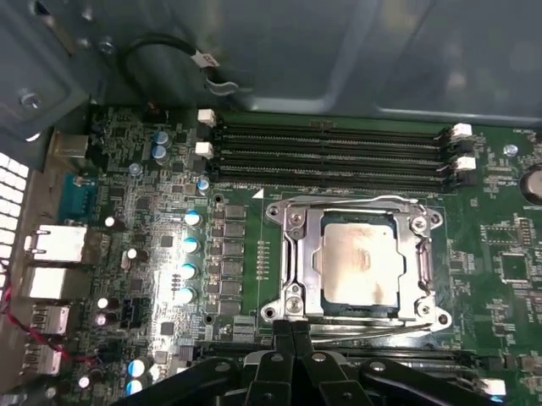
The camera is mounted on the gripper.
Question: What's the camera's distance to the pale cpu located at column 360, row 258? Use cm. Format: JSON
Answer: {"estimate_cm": 18.0}

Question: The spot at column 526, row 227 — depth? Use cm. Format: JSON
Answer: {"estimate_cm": 19.6}

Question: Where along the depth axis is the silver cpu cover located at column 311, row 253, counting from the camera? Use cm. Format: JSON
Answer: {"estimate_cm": 18.2}

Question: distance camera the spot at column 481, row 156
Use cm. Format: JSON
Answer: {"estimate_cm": 20.6}

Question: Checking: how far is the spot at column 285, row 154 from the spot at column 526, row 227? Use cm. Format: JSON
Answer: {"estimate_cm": 14.8}

